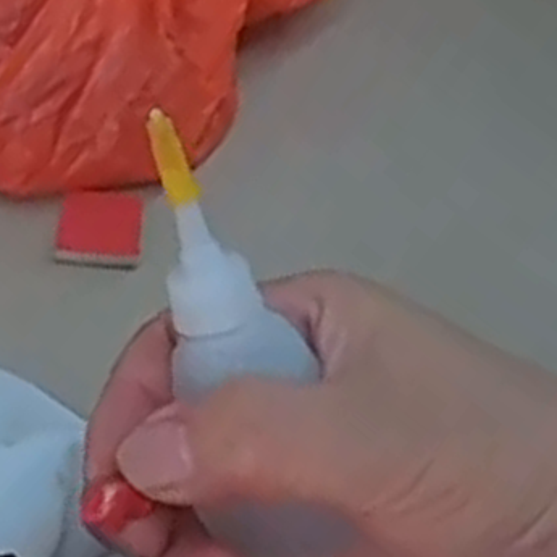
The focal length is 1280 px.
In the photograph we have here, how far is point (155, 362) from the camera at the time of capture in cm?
25.3

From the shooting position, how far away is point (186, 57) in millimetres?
369

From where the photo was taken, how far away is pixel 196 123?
0.372 m

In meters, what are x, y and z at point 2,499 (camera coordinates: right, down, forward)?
(-0.059, 0.047, 0.271)

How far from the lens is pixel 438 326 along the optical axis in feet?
0.873

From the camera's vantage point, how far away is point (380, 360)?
0.251 meters

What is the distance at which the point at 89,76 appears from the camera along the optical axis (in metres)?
0.357

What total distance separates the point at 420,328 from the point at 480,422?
0.024 metres

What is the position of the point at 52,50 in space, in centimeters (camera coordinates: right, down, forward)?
(-6.4, -6.4, 35.4)

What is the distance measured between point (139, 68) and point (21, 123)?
0.037 metres

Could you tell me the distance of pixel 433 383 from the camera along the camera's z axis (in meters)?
0.251

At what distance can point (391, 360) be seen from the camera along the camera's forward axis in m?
0.252

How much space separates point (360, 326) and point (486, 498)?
0.134ft

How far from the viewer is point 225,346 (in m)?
0.244

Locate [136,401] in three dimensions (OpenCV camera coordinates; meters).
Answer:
(-0.028, 0.024, 0.249)
